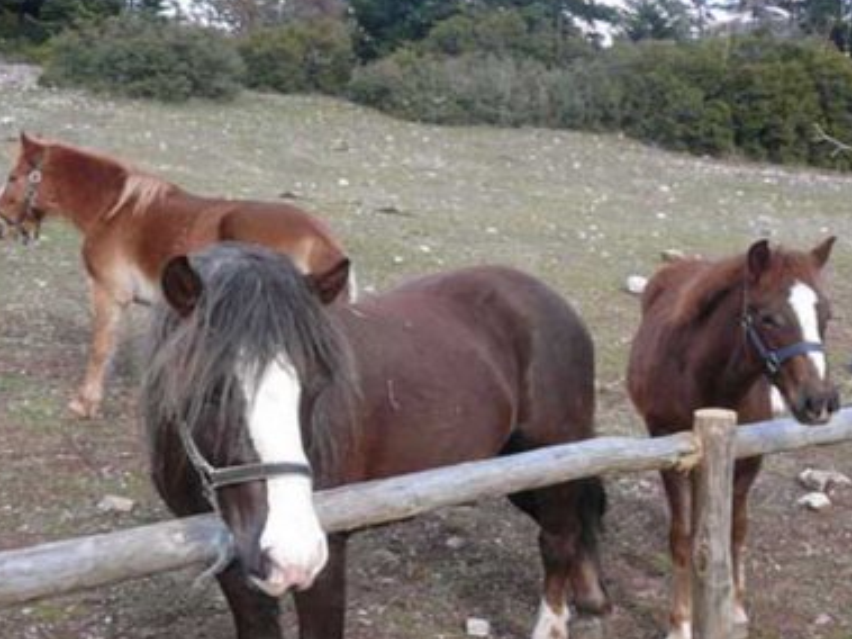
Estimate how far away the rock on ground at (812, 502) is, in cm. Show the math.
Opposite edges: (796, 501), (831, 501)
Real size ≈ 19.7 cm
Size in pixels = 831 - 796 = 35 px
Focal length ≈ 1030 px
Depth = focal length × real size / size in pixels = 1030 × 19.7 / 35 = 579.7 cm
